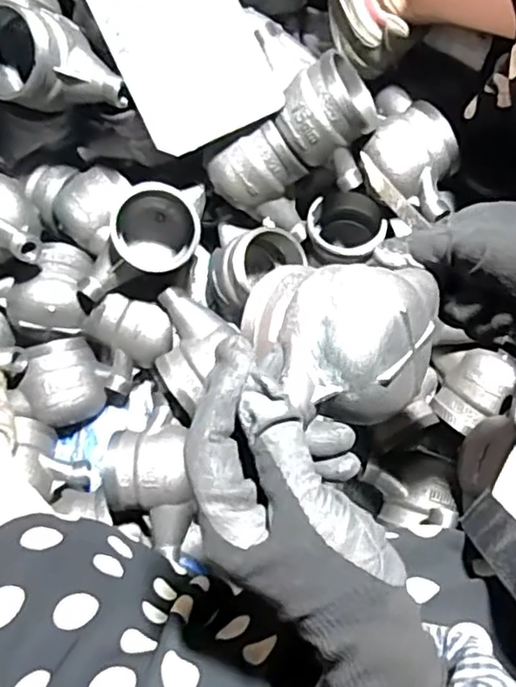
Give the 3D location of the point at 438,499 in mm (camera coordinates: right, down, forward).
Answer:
(165, 141, 552)

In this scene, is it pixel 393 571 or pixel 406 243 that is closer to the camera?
pixel 393 571

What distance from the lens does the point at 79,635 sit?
37.9 cm

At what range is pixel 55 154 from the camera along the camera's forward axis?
657 millimetres

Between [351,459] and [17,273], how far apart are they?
45.3 centimetres

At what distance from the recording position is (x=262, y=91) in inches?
22.36

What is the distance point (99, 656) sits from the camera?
1.194ft

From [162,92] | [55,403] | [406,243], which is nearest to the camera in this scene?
[406,243]

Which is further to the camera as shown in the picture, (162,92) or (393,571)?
(162,92)

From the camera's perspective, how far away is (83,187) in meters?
0.658

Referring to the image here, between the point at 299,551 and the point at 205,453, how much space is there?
5.6 centimetres

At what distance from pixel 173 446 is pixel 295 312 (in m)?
0.340

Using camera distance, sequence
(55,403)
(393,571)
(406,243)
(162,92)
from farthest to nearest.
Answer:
(55,403), (162,92), (406,243), (393,571)

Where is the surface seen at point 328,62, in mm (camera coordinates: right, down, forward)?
(66, -249, 562)

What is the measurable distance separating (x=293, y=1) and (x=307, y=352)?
0.493 metres

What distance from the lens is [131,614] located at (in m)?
0.419

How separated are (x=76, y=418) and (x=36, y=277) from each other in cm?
14.7

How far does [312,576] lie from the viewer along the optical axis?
24.4cm

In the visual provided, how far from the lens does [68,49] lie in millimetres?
582

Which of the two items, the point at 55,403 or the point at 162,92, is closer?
the point at 162,92

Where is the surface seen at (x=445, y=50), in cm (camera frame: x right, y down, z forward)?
(19.1, -29.4, 62.0)

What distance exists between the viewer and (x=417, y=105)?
23.23 inches

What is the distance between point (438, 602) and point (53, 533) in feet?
0.866
